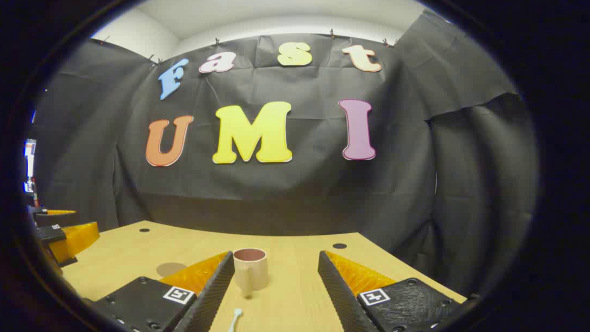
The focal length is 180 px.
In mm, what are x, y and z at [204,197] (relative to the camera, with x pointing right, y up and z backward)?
(-398, -152, -676)

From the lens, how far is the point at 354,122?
2.301 feet

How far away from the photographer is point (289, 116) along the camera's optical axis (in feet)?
2.452

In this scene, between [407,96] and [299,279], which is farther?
[407,96]

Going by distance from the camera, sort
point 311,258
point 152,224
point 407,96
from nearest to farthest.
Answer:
point 311,258 < point 152,224 < point 407,96

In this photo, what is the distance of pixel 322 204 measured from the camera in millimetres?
707

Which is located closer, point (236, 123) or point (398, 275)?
point (398, 275)

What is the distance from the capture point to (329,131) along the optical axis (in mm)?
723

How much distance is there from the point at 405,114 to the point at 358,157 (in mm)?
399

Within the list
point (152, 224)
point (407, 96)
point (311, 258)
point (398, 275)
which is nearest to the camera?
point (398, 275)

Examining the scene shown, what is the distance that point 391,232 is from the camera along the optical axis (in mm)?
689

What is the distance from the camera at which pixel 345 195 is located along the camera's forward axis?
707 mm

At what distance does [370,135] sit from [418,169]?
0.319 metres

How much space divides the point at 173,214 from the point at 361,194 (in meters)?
0.893

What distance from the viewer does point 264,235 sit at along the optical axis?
2.298 ft

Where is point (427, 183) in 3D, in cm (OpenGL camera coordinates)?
(68.0, -8.3, -68.8)

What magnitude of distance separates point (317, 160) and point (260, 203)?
0.311m

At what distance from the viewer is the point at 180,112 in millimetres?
744

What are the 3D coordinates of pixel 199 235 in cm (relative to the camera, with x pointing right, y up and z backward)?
(-40.2, -32.8, -59.7)

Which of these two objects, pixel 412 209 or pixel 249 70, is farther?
pixel 249 70

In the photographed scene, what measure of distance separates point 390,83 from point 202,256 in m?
1.220

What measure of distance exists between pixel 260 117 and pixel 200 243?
2.143 ft

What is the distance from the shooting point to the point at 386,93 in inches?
28.92
